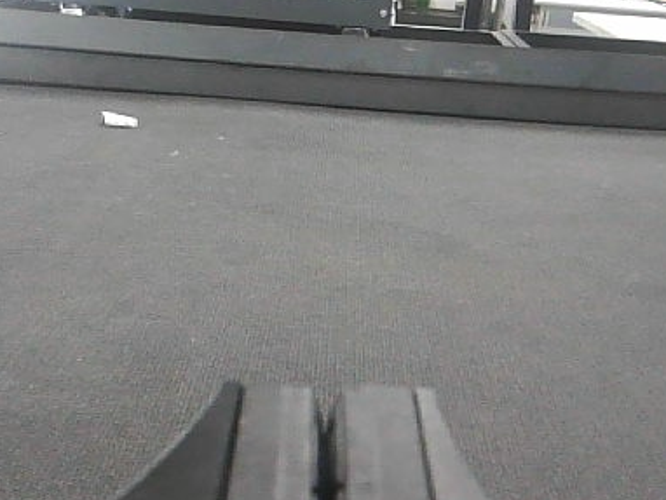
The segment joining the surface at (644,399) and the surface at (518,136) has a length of 504mm.
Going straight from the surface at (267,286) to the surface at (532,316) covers 154mm.
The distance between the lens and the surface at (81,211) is 596mm.
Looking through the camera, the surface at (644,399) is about 419mm away.
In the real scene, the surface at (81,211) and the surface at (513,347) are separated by 313mm, point to point.
